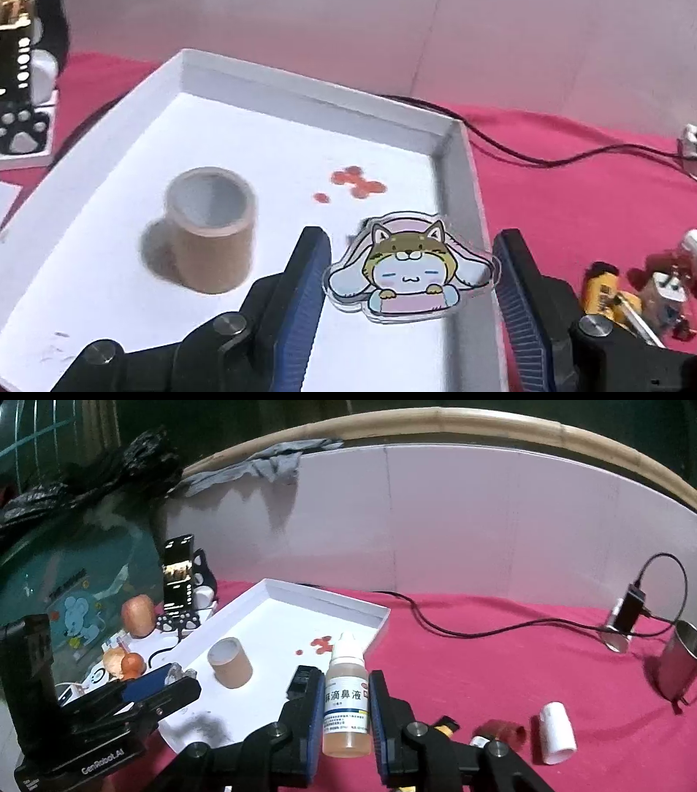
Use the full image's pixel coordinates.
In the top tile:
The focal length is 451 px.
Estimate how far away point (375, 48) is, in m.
0.440
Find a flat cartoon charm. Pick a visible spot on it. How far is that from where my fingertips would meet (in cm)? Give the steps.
Where the fingertips would meet: at (407, 251), depth ≈ 13.1 cm
Flat cartoon charm: at (408, 277), depth ≈ 10.7 cm
Ahead = object depth − fingertip depth = 10.7 − 13.1 = -2.4 cm
Right of the fingertips ≈ 0.0 cm
Down from the fingertips ≈ 0.0 cm
Distance = √(ahead² + right² + down²) = √((-2.4)² + 0.0² + 0.0²) = 2.4 cm
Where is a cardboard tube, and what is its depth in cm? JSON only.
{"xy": [210, 241], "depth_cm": 19.3}
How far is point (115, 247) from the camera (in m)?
0.214
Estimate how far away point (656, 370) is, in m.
0.066
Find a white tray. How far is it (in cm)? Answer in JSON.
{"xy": [466, 161], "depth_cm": 33.6}
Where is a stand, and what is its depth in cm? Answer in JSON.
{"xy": [52, 21], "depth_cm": 26.4}
